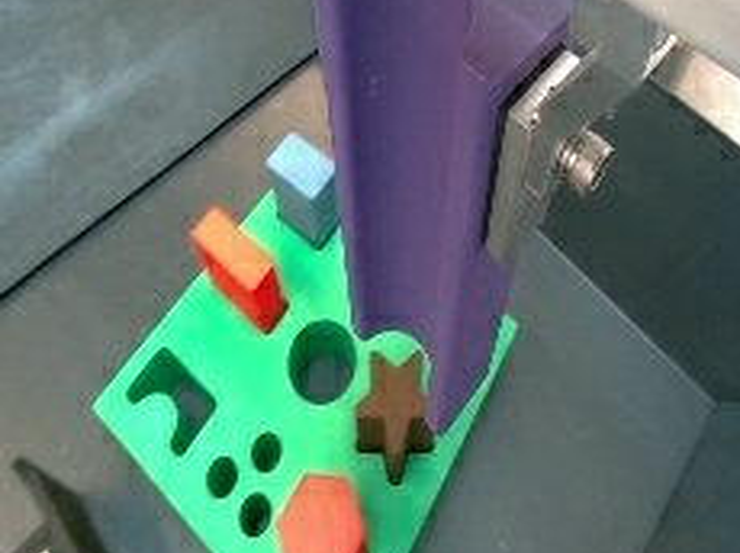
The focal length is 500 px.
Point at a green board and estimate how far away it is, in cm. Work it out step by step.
Position in the image: (246, 438)
Edge pixels: (139, 348), (433, 500)
Size in the image = sqrt((433 - 139)^2 + (500 - 348)^2) = 331 px
True size: about 23.6 cm
Depth = focal length * true size / size in the image = 500 * 23.6 / 331 = 35.6 cm
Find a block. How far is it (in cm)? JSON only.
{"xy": [236, 262], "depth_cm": 35.8}
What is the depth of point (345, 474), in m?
0.347
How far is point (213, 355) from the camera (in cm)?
38.0
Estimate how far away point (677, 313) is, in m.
0.423
